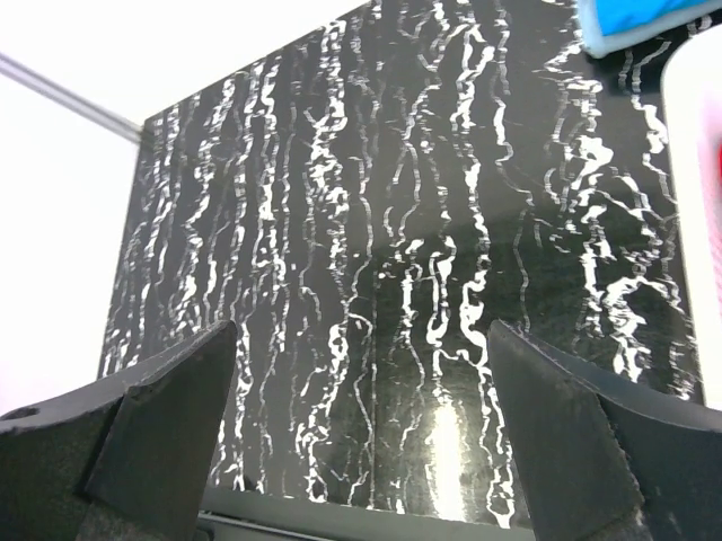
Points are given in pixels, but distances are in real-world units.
line length pixel x=305, y=173 to pixel x=345, y=132 - 83 mm
camera range to pixel x=305, y=173 - 647 mm
depth order pixel x=678, y=300 vs pixel x=349, y=494 - farther - pixel x=349, y=494
pixel x=54, y=62 / pixel x=531, y=88 distance - 827 mm
